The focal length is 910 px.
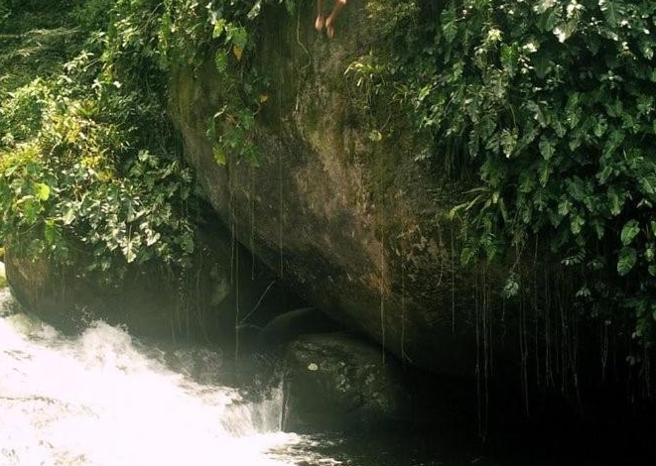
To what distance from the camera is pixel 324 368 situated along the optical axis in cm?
915

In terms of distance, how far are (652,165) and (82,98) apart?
25.3ft

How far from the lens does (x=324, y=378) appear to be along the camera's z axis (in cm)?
911

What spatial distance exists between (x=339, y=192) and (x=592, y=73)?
2593 millimetres

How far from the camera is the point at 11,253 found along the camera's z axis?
11091mm

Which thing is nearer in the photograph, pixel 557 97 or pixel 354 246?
pixel 557 97

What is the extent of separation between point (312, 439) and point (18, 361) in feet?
11.3

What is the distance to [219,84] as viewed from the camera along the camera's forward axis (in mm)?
9277

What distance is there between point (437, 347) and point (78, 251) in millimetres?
4524

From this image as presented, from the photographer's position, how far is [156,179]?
1057 cm

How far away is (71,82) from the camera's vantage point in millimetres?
12184

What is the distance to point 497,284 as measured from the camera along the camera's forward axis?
7.63 m

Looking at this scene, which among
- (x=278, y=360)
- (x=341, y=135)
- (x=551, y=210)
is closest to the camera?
(x=551, y=210)

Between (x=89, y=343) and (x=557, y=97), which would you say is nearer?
(x=557, y=97)

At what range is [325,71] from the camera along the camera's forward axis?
331 inches

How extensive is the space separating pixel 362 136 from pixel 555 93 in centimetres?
186

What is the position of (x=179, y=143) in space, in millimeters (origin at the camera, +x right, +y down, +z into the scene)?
(-1755, -1063, 10754)

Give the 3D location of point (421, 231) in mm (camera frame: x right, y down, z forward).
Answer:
(811, -13, 7849)

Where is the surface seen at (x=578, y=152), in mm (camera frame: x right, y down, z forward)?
(1932, -624, 6898)

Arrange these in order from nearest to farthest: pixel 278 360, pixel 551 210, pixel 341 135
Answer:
pixel 551 210
pixel 341 135
pixel 278 360

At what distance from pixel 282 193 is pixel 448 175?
2.05 m

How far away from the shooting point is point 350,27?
8250 millimetres

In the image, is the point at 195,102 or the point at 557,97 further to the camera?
the point at 195,102
